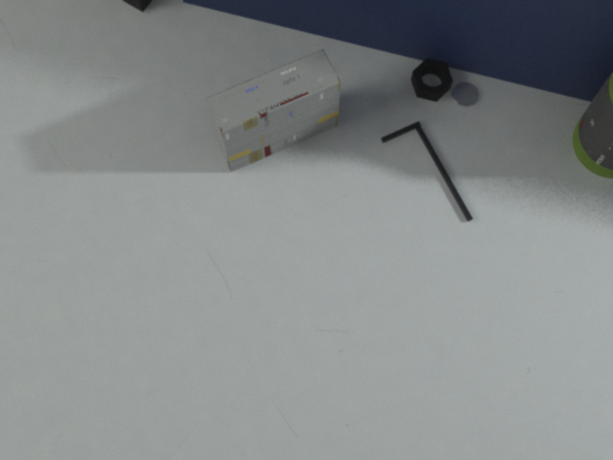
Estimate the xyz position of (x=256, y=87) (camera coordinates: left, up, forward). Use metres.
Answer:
(0.032, 0.092, 0.573)

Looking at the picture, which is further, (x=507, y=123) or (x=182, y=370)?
(x=507, y=123)

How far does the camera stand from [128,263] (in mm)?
612

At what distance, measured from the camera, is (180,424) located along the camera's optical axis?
0.58 metres

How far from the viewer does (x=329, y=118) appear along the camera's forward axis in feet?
2.04

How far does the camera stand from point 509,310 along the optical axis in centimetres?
60.1

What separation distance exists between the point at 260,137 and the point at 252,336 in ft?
0.44

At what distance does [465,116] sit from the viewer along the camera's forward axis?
64.4 cm

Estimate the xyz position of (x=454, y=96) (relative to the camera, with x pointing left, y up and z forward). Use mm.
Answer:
(-107, 97, 647)

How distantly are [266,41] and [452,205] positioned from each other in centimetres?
18.4

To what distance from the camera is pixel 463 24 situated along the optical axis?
0.60m

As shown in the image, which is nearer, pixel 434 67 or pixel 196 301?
pixel 196 301

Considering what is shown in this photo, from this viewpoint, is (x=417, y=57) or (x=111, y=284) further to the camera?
(x=417, y=57)

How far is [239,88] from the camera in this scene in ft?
1.88

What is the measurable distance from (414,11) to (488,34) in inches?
2.07

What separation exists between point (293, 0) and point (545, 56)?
0.18 m

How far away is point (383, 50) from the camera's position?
0.66 metres
